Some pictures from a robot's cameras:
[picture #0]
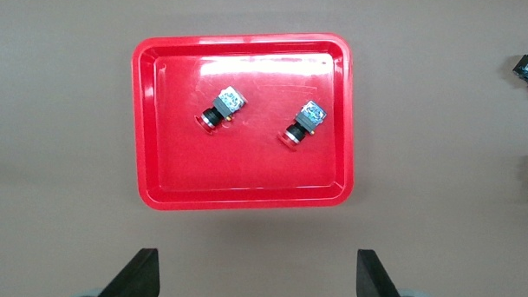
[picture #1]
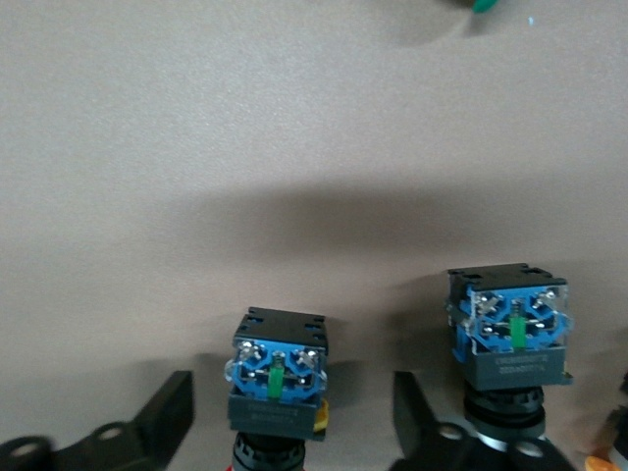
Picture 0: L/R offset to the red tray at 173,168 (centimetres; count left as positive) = 16
